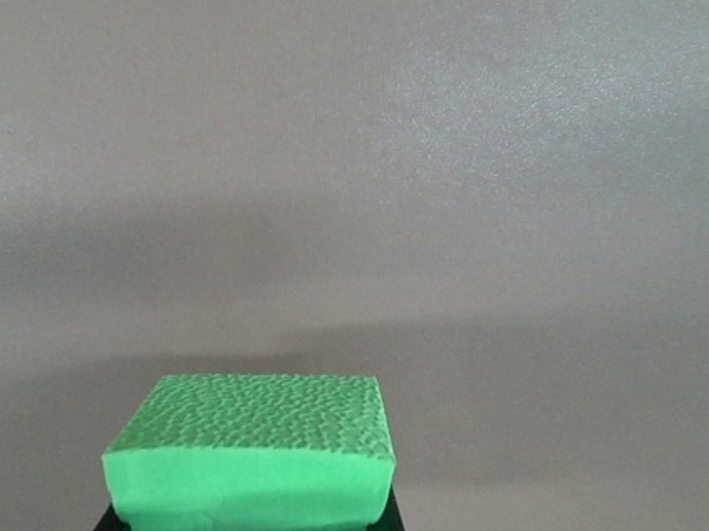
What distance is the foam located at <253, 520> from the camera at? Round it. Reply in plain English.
The distance between the lens and the foam located at <253, 520> is 13 centimeters.
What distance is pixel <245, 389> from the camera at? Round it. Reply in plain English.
The distance between the lens and pixel <245, 389> is 16 centimeters.
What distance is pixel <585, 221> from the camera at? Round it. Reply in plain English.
The distance between the lens and pixel <585, 221> is 24 centimeters.
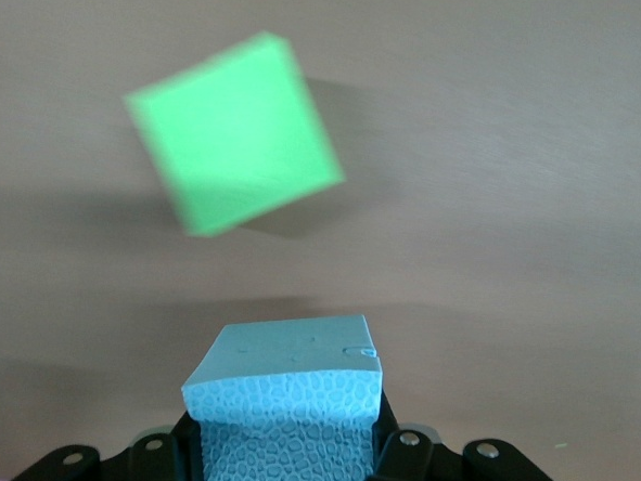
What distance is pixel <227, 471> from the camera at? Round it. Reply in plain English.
The distance between the lens and pixel <227, 471> is 12 centimeters.
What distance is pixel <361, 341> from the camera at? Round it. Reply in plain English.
The distance between the lens and pixel <361, 341> is 14 centimeters.
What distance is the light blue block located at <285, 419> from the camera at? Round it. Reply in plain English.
The distance between the lens and the light blue block located at <285, 419> is 12 centimeters.
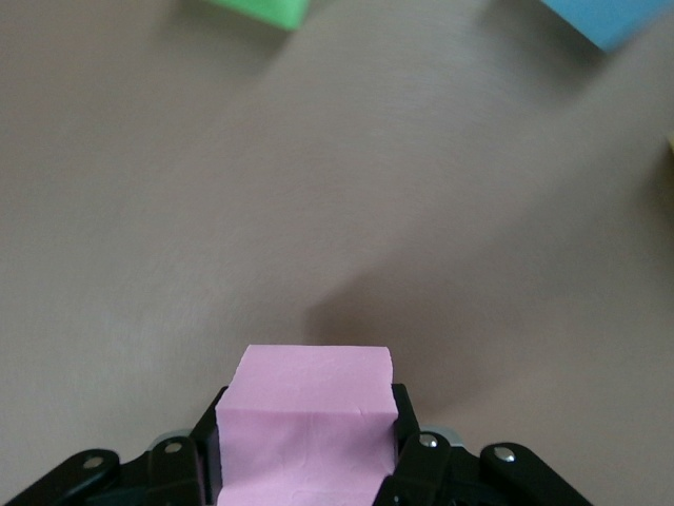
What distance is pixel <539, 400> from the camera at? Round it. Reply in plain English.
The distance between the lens and pixel <539, 400> is 21 centimeters.
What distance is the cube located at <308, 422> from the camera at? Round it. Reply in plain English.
The distance between the lens and the cube located at <308, 422> is 13 centimeters.
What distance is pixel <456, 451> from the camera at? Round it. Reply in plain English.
The distance between the lens and pixel <456, 451> is 11 centimeters.
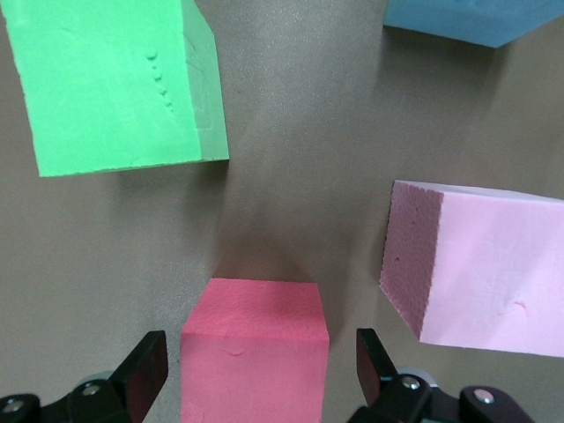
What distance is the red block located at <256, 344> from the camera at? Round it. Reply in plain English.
The distance between the lens and the red block located at <256, 344> is 13 centimeters.
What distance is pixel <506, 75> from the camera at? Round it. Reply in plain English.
The distance between the lens and pixel <506, 75> is 17 centimeters.
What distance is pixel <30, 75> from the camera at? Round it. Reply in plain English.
The distance between the lens and pixel <30, 75> is 11 centimeters.
